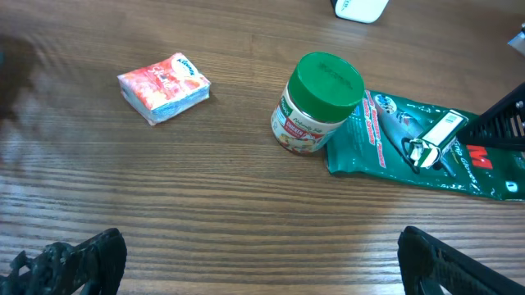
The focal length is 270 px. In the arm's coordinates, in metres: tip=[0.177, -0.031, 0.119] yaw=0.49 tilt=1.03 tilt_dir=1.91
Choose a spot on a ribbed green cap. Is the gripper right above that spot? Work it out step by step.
Ribbed green cap: pixel (325, 84)
Going straight down, the gripper lands at: (218, 279)
Gap right in the image: about 0.069 m
Gap up in the image: about 0.146 m
Image right, in the arm's axes = (cos(yaw), sin(yaw)) = (cos(0.49), sin(0.49)) = (0.882, 0.471)
Image up, in the arm's axes = (-sin(yaw), cos(yaw)) = (-0.471, 0.882)
Move = gap right * image right + gap up * image up = 0.069 * (0.882, 0.471) + 0.146 * (-0.471, 0.882) = (-0.008, 0.161) m
New position = tip + move = (0.177, -0.031) + (-0.008, 0.161) = (0.169, 0.130) m
Distance to move = sqrt((-0.008)^2 + 0.161^2) = 0.161 m
Lined up (within 0.02 m)? 0.161 >= 0.02, so no
